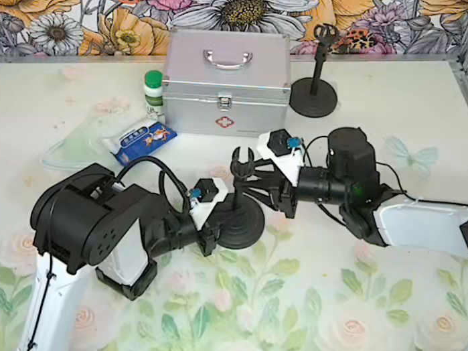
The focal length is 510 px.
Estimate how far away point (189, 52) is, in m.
1.024
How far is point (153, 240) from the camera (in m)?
0.811
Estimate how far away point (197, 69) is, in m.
1.015
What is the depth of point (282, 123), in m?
1.075
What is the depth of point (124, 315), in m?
0.858
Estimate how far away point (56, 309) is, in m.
0.605
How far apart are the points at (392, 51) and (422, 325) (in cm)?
67.2
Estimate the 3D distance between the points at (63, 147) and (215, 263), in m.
0.408
